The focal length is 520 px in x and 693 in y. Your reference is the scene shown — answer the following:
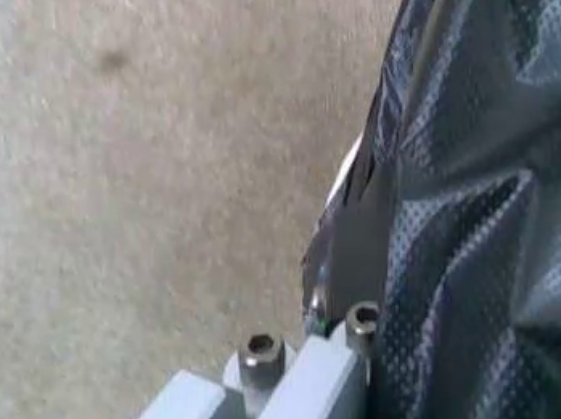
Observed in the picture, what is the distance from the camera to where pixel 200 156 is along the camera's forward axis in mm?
409

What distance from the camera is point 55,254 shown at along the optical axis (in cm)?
38.4

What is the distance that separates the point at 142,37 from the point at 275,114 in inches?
4.27

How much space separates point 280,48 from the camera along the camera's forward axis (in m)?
0.428

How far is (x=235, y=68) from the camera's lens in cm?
41.9

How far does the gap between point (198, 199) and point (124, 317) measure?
3.19 inches

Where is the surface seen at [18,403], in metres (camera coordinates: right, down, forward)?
(-0.170, 0.096, 0.373)

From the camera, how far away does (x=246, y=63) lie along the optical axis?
0.422 metres

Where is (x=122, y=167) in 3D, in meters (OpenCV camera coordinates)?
(-0.112, -0.023, 0.397)

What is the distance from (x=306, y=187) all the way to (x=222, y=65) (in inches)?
3.86

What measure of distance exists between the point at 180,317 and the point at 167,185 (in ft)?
0.242

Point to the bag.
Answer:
(539, 126)

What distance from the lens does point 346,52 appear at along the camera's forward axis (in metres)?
0.441

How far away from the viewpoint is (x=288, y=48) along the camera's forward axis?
1.411 ft

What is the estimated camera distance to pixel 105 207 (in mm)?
393
